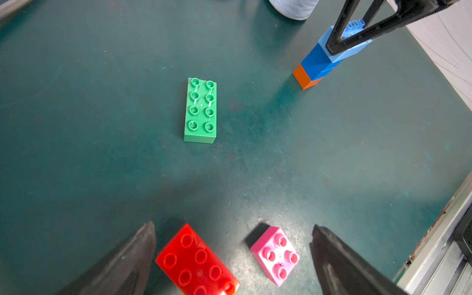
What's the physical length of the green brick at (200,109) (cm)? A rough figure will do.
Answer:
About 7 cm.
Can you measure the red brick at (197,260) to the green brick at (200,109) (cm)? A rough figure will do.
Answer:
About 13 cm.
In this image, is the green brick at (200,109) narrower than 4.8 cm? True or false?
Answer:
True.
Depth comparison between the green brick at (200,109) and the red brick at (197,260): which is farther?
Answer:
The green brick.
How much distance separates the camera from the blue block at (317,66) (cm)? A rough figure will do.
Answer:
About 22 cm.
